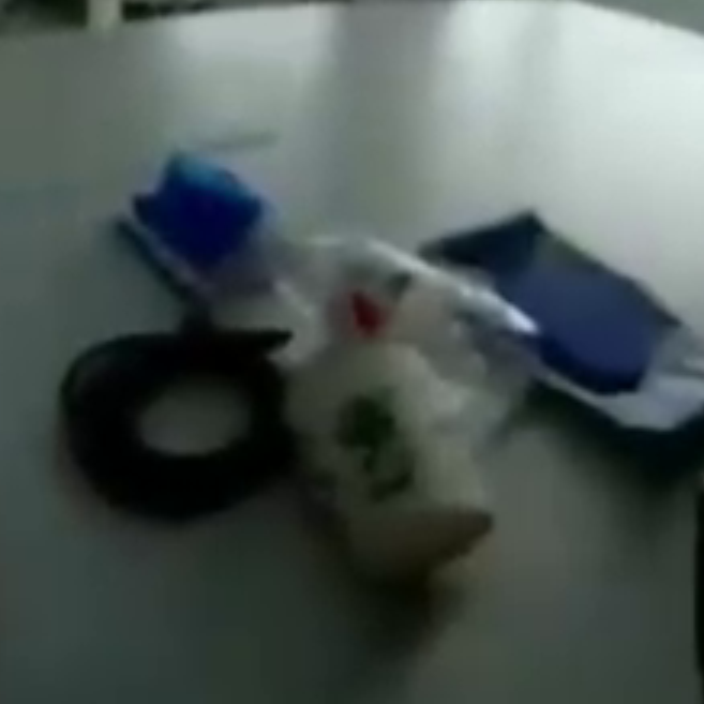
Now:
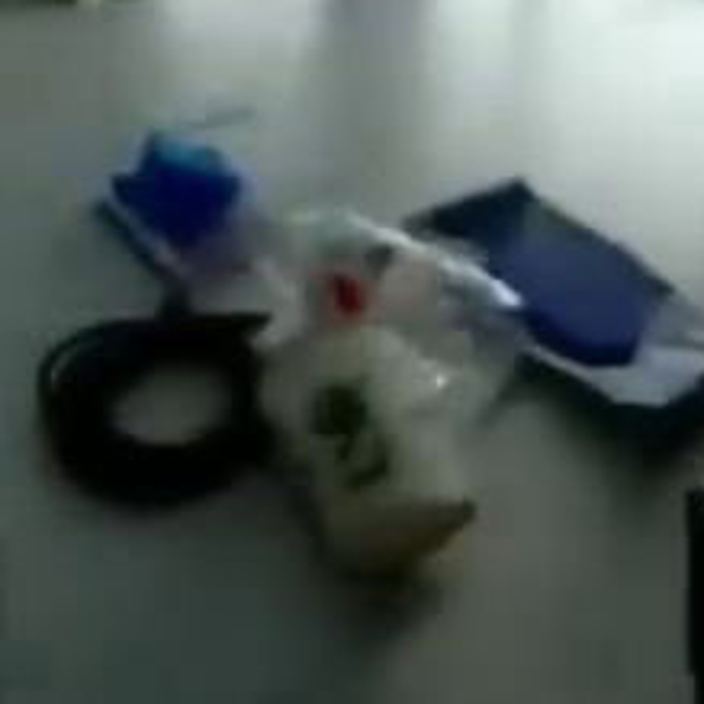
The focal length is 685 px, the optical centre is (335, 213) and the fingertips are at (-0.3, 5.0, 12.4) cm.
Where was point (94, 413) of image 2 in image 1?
[118, 423]
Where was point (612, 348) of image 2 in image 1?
[620, 376]
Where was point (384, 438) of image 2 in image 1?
[408, 450]
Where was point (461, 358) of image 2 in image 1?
[475, 380]
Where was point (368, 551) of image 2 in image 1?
[392, 555]
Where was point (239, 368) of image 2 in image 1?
[260, 383]
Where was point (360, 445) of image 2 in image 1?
[385, 456]
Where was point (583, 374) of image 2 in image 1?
[592, 400]
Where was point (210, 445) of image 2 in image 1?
[232, 456]
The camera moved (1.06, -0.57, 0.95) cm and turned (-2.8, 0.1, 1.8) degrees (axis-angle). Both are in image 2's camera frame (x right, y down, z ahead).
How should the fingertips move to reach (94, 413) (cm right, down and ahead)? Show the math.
Match in image 1: (118, 423)
Lens distortion: too large to triangulate
Depth by eye ≈ 28.5 cm
Right of the camera ≈ -10.8 cm
Down from the camera ≈ 9.0 cm
Offset = (right, down, depth) - fingertips = (-10.8, 9.0, 28.5) - (-0.3, 5.0, 12.4) = (-10.5, 4.0, 16.1) cm
Is that point where the fingertips would close? no
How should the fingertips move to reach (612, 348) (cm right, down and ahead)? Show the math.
Match in image 1: (620, 376)
Lens distortion: too large to triangulate
Depth by eye ≈ 33.7 cm
Right of the camera ≈ 14.6 cm
Down from the camera ≈ 7.2 cm
Offset = (right, down, depth) - fingertips = (14.6, 7.2, 33.7) - (-0.3, 5.0, 12.4) = (14.9, 2.2, 21.3) cm
Is that point where the fingertips would close? no
